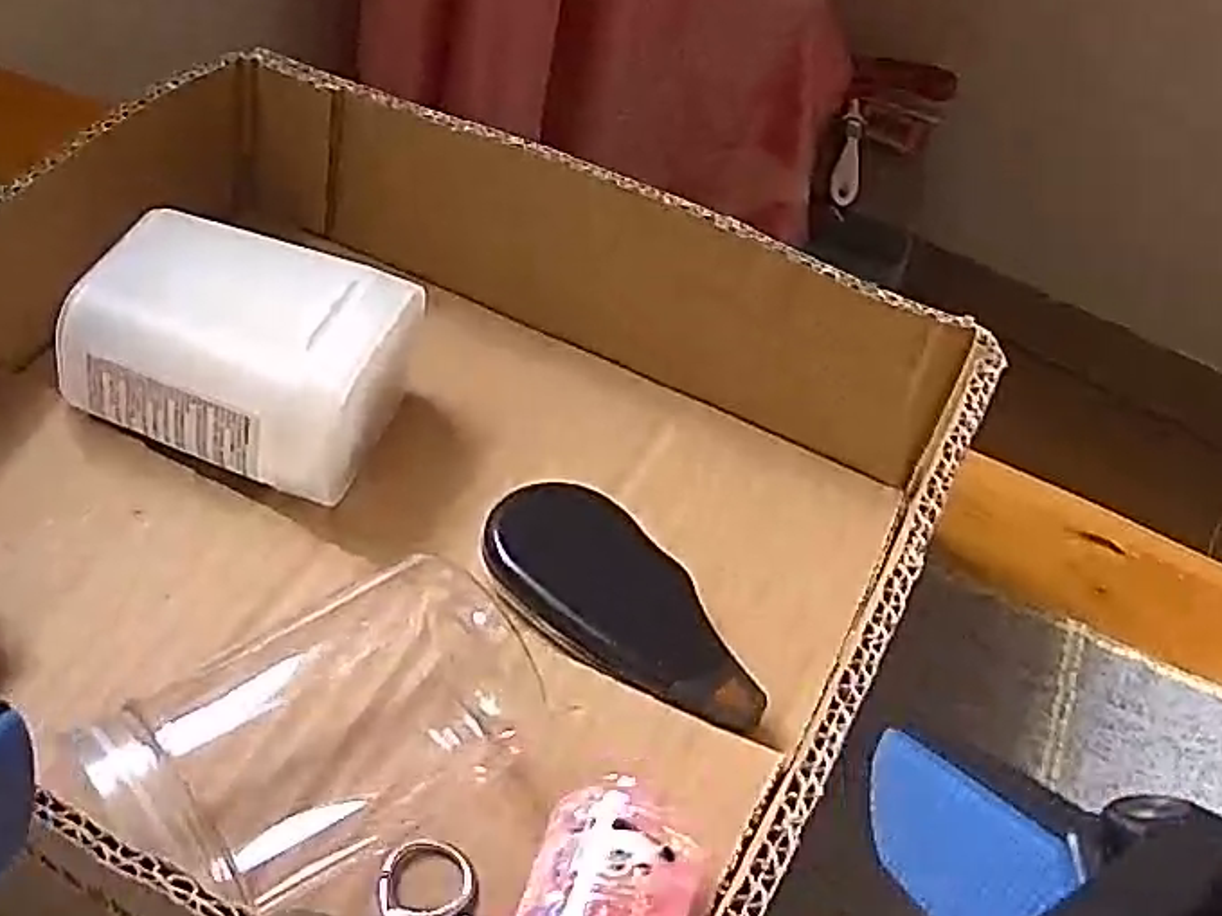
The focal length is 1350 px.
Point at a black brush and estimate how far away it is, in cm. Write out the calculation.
Pixel: (612, 601)
Edge pixels: (503, 496), (750, 735)
Apparent size = √((750 - 503)² + (735 - 496)²) = 344 px
Real size ≈ 8.7 cm
Distance = focal length × real size / apparent size = 1350 × 8.7 / 344 = 34.1 cm
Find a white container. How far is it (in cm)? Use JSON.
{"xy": [243, 350], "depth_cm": 33.1}
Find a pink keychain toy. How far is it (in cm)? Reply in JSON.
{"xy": [594, 907], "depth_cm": 24.8}
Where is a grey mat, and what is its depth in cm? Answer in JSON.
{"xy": [1098, 709], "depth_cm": 34.0}
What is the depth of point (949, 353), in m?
0.349
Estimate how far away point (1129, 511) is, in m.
1.190
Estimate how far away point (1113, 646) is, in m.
0.357
